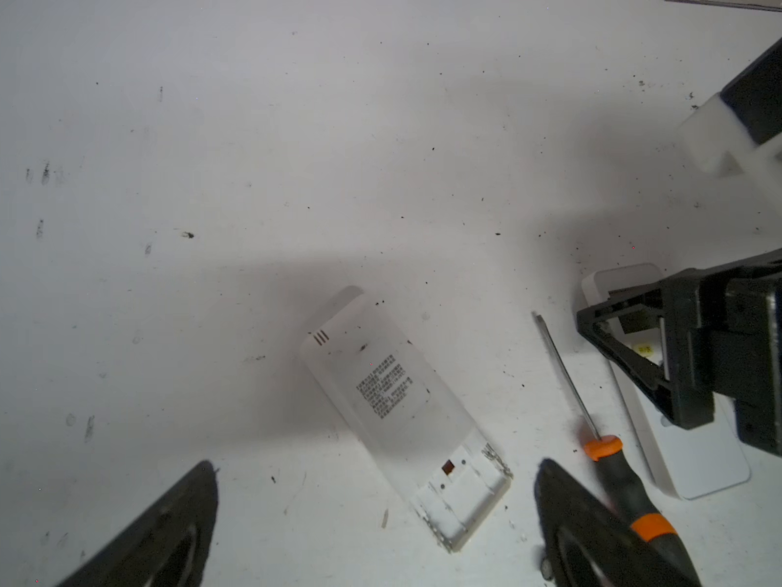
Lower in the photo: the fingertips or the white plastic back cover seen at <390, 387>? the fingertips
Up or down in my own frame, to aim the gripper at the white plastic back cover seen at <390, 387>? down
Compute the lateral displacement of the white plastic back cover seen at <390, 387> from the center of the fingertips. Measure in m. right 0.010
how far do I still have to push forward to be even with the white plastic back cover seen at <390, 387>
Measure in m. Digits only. 0.075
